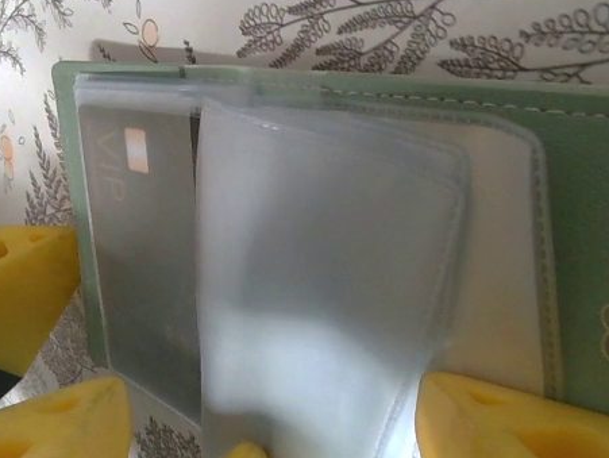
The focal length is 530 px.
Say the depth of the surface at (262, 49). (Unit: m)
0.111 m
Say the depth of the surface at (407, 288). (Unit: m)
0.087 m
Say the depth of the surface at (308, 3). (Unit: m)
0.100 m
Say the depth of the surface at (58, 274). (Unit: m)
0.177 m
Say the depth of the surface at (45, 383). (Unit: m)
0.250 m
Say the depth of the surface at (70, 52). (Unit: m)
0.166 m
